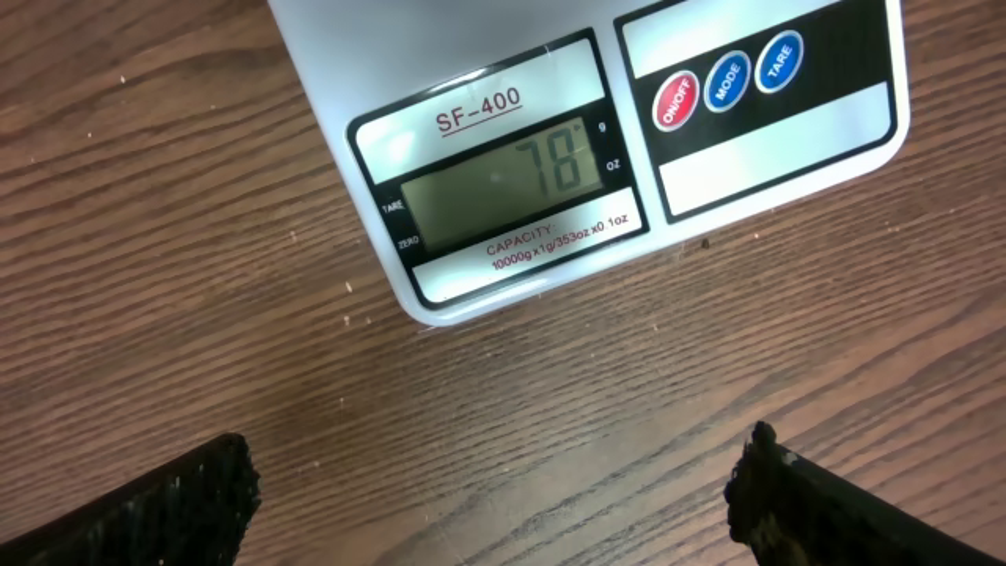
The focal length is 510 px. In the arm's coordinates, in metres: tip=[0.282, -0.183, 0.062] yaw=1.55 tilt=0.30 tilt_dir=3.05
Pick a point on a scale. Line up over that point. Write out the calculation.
Scale: pixel (560, 132)
Spot straight below the gripper: (497, 355)
Offset right in the image ≈ 0.016 m
Offset up in the image ≈ 0.067 m
Image right, in the arm's axes = (cos(yaw), sin(yaw)) = (cos(1.55), sin(1.55)) = (0.021, 1.000)
Image up, in the arm's axes = (-sin(yaw), cos(yaw)) = (-1.000, 0.021)
Move = offset right × image right + offset up × image up = 0.016 × (0.021, 1.000) + 0.067 × (-1.000, 0.021) = (-0.067, 0.017) m
New position = tip + move = (0.282, -0.183) + (-0.067, 0.017) = (0.215, -0.166) m
Distance to move = √((-0.067)² + 0.017²) = 0.069 m
Lined up before moving (within 0.02 m)? 0.069 ≥ 0.02, so no
